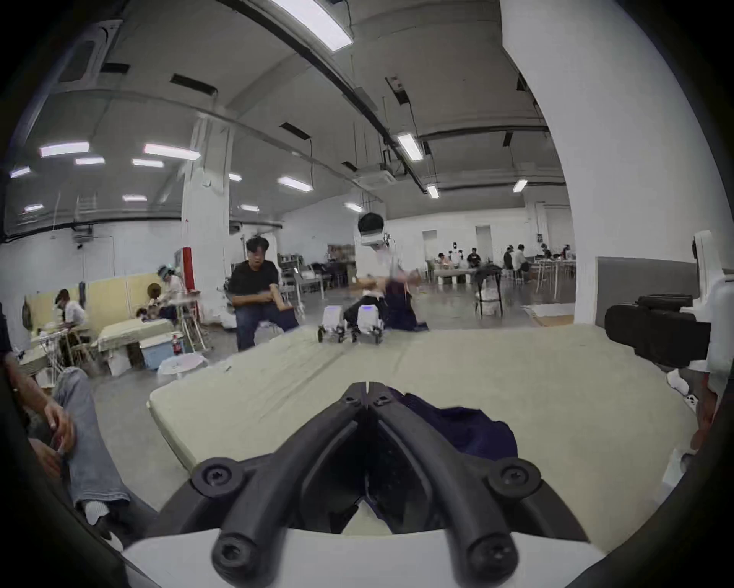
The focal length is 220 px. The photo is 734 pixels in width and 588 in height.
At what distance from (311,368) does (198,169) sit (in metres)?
4.967

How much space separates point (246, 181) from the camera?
22.737 feet

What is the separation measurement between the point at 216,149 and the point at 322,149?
13.115 ft

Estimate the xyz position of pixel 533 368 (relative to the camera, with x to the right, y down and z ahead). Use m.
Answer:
(0.578, 0.256, 0.588)

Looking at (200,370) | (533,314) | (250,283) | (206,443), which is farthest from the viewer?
(533,314)

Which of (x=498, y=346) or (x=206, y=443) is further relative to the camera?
(x=498, y=346)

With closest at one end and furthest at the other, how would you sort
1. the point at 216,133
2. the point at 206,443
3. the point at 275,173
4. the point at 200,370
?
the point at 206,443 → the point at 200,370 → the point at 216,133 → the point at 275,173

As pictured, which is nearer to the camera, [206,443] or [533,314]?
[206,443]

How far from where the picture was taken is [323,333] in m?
1.250

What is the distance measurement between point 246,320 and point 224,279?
3027 mm

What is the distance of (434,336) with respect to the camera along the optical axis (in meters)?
1.075

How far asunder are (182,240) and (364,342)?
4.425 meters

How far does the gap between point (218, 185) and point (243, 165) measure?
3.329 meters

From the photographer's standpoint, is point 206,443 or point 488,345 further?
point 488,345

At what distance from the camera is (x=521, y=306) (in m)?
3.274

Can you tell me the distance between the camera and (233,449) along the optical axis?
37.3cm

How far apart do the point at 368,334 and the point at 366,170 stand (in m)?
5.483

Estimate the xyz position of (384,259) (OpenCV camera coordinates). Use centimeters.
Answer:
(12.2, -24.6, 150.6)

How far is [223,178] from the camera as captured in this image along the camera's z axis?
11.987 feet

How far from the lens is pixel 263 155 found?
5685 millimetres

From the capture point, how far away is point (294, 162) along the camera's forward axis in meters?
6.589

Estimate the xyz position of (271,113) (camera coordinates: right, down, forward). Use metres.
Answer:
(-2.466, -4.666, 3.937)

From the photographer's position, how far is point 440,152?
22.803 feet
